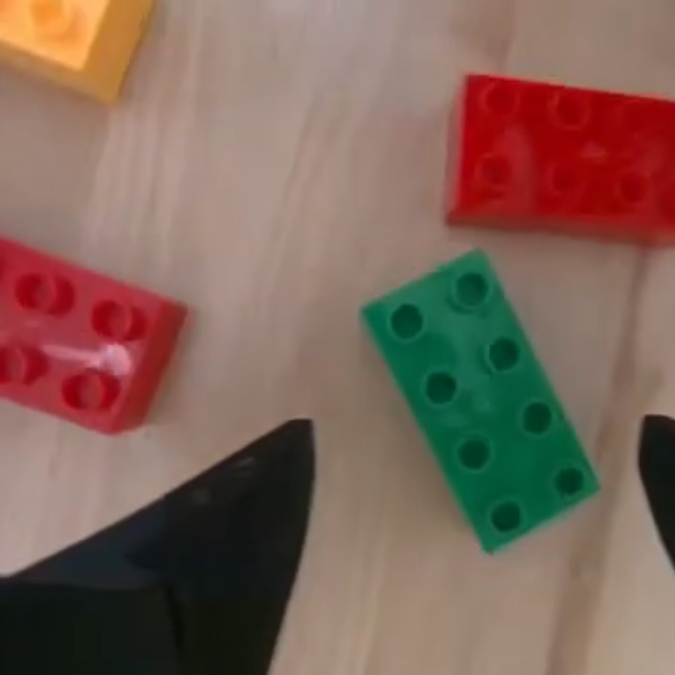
> When the yellow block at (29, 29) is spotted after the green block at (482, 398) during a straight side-to-side glance across the photo, toward which side, left or right, is the glance moving?
left
> If the robot clears objects from right to left in the image, which does it pick first, the green block at (482, 398) or the yellow block at (29, 29)?
the green block
